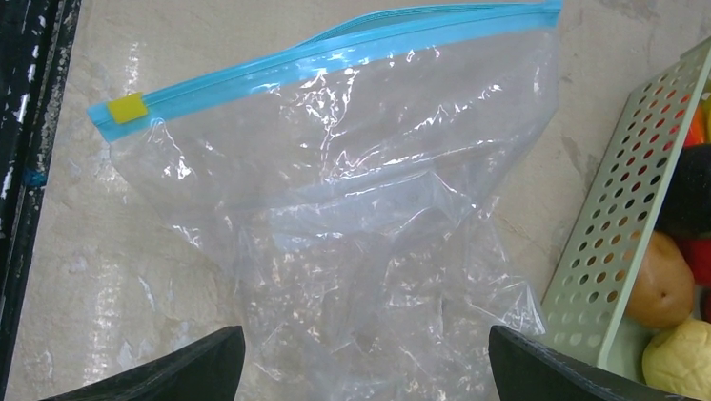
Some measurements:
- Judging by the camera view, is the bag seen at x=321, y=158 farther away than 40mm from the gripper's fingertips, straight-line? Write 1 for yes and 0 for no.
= 1
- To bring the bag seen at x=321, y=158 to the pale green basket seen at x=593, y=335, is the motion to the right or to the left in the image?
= right
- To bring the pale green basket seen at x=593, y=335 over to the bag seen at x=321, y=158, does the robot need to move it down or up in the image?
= up
